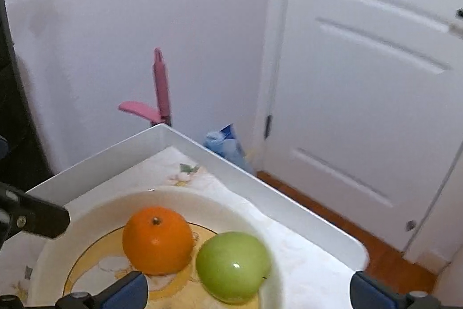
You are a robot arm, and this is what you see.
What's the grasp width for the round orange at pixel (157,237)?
5.7 centimeters
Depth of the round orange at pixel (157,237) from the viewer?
24.4 centimeters
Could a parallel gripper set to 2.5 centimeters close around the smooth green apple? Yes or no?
no
